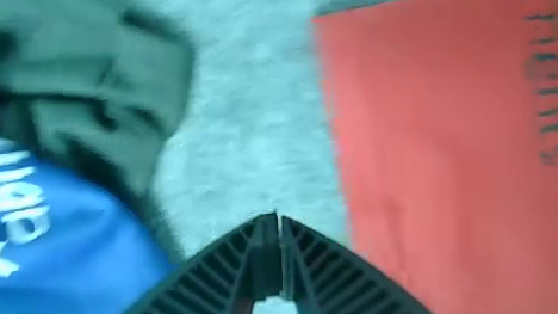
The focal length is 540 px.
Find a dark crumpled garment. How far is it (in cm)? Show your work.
Pixel: (86, 79)
Edges: (44, 156), (133, 0)
Apparent size = sqrt((133 - 44)**2 + (156 - 0)**2) = 180 px
Physical size ~ 6.8 cm
Depth = focal length * physical size / apparent size = 540 * 6.8 / 180 = 20.4 cm
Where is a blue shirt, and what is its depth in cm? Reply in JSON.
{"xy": [13, 258], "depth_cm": 19.4}
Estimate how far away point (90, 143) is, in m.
0.203
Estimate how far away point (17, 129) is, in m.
0.204
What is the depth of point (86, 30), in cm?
20.5
